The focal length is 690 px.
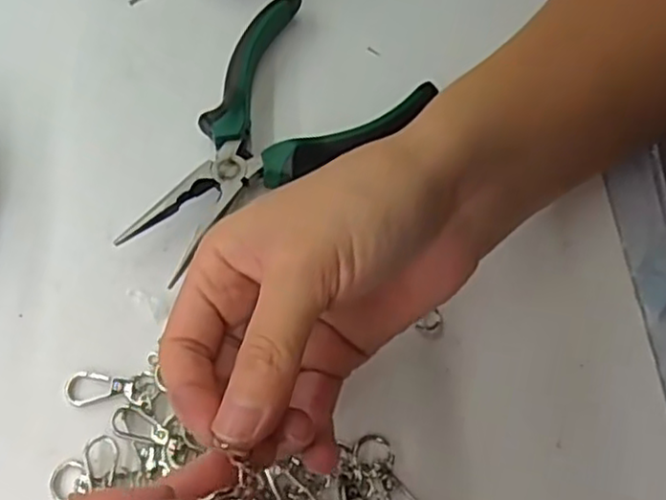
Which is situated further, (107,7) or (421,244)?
(107,7)

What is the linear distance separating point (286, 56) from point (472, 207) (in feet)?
0.52

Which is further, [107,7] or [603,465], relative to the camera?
[107,7]

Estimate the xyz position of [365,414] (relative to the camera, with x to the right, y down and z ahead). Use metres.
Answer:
(0.012, 0.065, 0.283)

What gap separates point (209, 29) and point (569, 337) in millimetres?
224

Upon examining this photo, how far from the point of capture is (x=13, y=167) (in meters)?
0.32

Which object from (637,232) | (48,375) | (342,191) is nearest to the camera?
(342,191)

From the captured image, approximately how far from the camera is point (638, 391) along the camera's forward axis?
0.29m

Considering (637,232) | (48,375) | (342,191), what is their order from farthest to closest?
(637,232) → (48,375) → (342,191)

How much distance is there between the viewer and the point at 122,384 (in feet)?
0.91

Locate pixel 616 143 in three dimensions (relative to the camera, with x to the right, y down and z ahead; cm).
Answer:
(11.2, -4.3, 29.2)

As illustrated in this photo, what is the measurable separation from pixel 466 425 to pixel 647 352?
8.1 centimetres

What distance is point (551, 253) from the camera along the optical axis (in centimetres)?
31.7

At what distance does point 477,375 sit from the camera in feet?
0.96

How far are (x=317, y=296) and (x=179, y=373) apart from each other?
0.05 metres

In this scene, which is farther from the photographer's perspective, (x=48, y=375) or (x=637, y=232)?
(x=637, y=232)

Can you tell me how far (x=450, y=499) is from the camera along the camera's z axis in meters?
0.27

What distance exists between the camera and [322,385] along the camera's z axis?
0.25 metres

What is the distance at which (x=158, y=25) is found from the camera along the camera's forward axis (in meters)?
0.35

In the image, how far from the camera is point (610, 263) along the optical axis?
0.32m

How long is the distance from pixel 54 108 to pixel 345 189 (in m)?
0.19

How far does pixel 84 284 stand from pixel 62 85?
110 mm

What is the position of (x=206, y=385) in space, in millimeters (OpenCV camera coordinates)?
(-40, 43, 218)
